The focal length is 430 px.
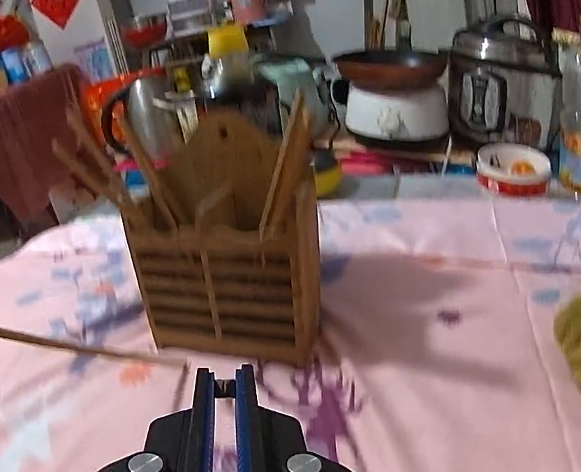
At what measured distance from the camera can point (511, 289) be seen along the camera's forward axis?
391 millimetres

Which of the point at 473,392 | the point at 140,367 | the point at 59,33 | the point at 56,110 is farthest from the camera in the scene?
the point at 59,33

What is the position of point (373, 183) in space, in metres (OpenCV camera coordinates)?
(0.144, -0.092, 0.734)

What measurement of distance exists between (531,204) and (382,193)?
25.2 centimetres

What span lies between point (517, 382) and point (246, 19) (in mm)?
2032

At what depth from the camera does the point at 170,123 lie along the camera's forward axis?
1042 mm

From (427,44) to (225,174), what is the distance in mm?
2024

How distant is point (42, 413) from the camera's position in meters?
0.291

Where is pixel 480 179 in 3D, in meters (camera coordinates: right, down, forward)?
(0.284, -0.087, 0.591)

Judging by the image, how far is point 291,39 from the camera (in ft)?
7.349

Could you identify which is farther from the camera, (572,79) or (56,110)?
(56,110)

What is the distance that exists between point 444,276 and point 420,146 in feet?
1.571

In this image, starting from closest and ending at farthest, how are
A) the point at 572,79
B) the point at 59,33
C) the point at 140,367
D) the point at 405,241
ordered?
the point at 140,367 → the point at 405,241 → the point at 572,79 → the point at 59,33

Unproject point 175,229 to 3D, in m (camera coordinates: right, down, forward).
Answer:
(-0.098, -0.006, 0.360)

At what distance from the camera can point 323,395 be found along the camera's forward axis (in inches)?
11.81

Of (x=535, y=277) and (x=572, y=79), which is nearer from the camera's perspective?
(x=535, y=277)

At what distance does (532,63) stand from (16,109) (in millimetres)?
1862

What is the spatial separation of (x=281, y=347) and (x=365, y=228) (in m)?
0.247

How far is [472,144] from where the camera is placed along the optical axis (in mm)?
824

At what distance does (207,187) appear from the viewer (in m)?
0.361

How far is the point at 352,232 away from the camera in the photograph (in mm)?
532

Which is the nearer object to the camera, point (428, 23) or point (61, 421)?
point (61, 421)

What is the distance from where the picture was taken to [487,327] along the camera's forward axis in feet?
1.131
